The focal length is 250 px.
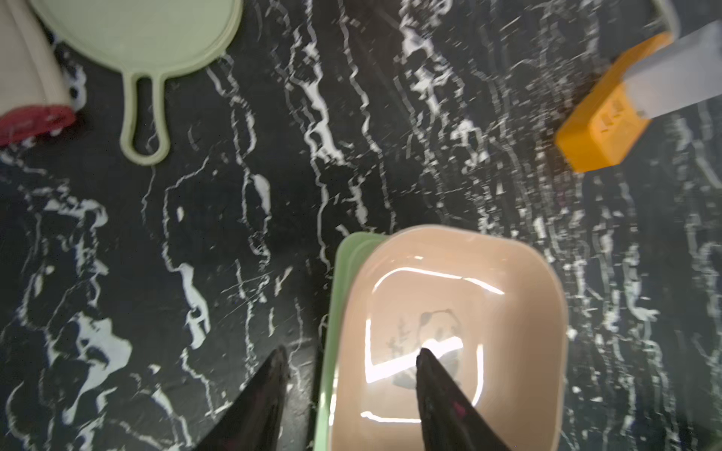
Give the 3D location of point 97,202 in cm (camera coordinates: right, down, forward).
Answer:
(-15.7, -1.0, 15.5)

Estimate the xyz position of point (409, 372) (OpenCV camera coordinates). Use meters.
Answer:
(0.040, 0.102, 0.181)

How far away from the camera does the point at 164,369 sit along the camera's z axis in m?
0.161

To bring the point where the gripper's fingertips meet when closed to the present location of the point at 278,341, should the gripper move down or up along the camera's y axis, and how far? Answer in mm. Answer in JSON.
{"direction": "down", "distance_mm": 30}

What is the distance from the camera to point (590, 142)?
0.767 feet

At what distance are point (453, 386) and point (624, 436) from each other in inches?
13.93

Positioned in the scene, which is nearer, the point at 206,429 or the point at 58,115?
the point at 58,115

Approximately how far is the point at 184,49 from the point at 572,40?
0.368 metres

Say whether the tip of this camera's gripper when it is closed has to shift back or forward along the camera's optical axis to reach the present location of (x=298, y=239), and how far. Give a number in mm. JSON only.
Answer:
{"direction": "forward", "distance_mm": 90}

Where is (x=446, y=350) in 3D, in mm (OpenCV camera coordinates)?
(68, 90, 185)

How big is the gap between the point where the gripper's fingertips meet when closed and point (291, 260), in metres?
0.102

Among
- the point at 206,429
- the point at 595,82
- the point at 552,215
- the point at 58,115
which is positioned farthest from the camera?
the point at 595,82

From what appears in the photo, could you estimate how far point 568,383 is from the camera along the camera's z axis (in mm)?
245

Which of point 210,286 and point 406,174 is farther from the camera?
point 406,174

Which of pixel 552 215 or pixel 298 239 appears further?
pixel 552 215

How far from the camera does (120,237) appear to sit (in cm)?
15.8

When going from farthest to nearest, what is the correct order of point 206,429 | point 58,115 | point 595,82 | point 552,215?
point 595,82 > point 552,215 > point 206,429 > point 58,115

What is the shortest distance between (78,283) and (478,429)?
215mm

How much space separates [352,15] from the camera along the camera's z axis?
20.4cm

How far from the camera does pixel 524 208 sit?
0.241 metres

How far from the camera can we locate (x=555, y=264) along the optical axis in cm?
24.8

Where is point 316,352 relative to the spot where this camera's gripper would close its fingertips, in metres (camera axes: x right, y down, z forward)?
(-0.027, 0.041, 0.090)

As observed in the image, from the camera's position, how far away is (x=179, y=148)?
16.8 centimetres

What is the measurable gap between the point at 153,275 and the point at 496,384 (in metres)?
0.244

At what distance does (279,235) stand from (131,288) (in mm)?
93

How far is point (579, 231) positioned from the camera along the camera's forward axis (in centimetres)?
25.8

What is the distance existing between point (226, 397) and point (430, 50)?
29.8cm
